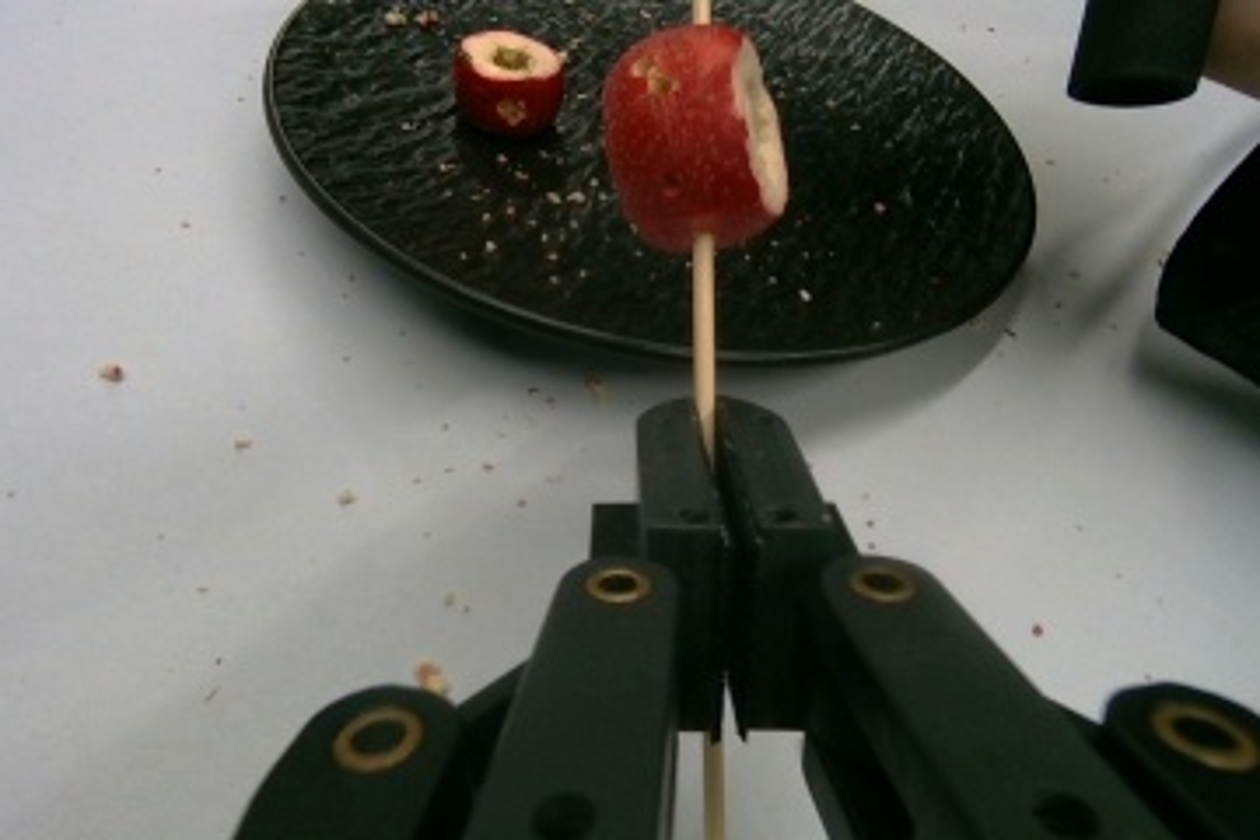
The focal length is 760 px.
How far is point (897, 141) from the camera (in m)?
0.232
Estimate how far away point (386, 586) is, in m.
0.133
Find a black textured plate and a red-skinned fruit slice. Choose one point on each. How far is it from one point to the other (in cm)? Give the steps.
Black textured plate: pixel (890, 253), depth ≈ 19.3 cm
Red-skinned fruit slice: pixel (505, 68), depth ≈ 20.6 cm
Offset across the image ≈ 11.4 cm
Depth offset = 20.6 - 19.3 = 1.3 cm
Distance = √(offset across the image² + depth offset²) = √(11.4² + 1.3²) = 11.5 cm
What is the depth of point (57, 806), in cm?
10.5
